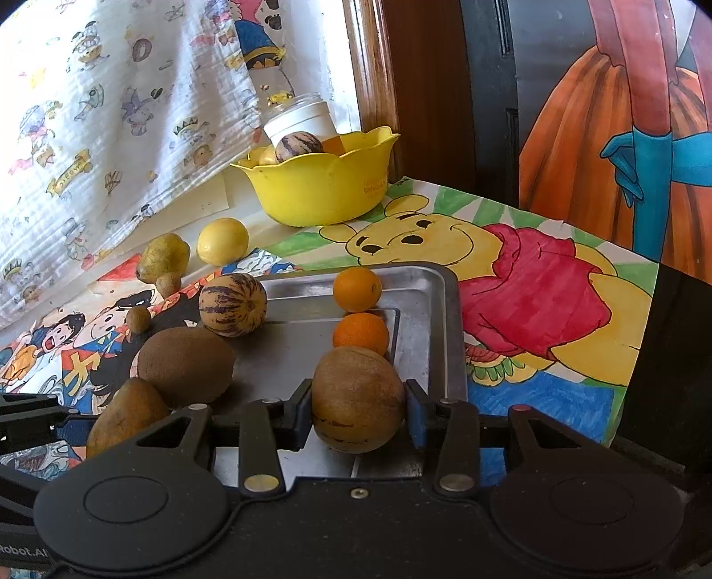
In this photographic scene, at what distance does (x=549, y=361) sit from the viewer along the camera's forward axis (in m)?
0.176

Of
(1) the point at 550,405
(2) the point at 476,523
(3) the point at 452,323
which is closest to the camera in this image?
(2) the point at 476,523

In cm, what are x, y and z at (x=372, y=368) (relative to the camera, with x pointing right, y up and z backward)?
(0.5, -2.4, -13.1)

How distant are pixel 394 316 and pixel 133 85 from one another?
43.1cm

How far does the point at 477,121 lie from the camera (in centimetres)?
54.7

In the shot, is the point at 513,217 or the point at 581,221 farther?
the point at 581,221

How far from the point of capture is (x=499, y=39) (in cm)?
40.9

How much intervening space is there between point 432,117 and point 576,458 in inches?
21.91

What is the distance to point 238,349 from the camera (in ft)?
0.769

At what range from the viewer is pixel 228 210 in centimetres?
47.0

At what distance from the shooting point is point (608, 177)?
0.411 metres

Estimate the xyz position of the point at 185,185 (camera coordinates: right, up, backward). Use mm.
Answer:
(-235, 164, -387)

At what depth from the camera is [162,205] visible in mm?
374

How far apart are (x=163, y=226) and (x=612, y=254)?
1.825 feet

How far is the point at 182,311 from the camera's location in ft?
0.964

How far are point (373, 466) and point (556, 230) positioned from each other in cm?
31.4

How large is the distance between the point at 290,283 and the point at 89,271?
0.320 m

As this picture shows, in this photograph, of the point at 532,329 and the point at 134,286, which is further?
the point at 134,286

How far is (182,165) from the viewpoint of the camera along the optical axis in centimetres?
36.8

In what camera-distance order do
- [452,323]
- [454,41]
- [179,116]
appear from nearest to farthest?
1. [452,323]
2. [179,116]
3. [454,41]

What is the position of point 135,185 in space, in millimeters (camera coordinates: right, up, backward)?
(-294, 160, -344)

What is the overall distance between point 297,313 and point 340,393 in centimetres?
14.6
